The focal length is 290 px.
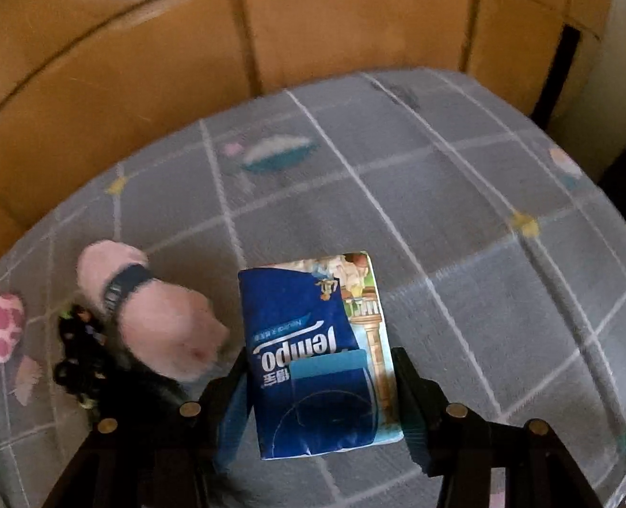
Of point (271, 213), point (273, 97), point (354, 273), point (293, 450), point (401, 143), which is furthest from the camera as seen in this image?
point (273, 97)

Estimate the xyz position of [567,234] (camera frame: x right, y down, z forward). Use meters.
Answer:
(0.221, -0.022, 0.183)

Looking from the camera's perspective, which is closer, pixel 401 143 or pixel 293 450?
pixel 293 450

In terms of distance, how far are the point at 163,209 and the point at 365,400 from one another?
0.22 meters

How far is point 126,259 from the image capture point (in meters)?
0.17

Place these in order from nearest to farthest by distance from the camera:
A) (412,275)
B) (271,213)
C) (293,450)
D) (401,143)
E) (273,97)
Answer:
(293,450) < (412,275) < (271,213) < (401,143) < (273,97)

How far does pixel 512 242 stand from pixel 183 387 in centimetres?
24.8

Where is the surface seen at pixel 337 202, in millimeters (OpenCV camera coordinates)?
(18, -38, 216)

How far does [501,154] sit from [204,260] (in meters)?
0.29

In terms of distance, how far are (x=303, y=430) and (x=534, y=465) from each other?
2.79 inches

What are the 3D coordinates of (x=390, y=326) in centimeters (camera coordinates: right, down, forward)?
(4.5, 4.2, 16.3)

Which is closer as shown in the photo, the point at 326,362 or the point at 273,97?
the point at 326,362

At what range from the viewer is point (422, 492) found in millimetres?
108

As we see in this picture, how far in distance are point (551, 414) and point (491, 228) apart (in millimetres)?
142

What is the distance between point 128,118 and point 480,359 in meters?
0.42

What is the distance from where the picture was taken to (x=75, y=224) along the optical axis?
0.24 m

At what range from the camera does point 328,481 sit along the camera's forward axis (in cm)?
11.8

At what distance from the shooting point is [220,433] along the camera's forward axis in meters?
0.07

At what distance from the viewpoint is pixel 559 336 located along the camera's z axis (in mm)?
142

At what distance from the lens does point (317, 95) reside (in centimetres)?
30.3

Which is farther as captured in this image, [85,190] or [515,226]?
[85,190]

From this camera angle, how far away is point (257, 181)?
0.23 metres

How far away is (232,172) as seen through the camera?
0.24 m
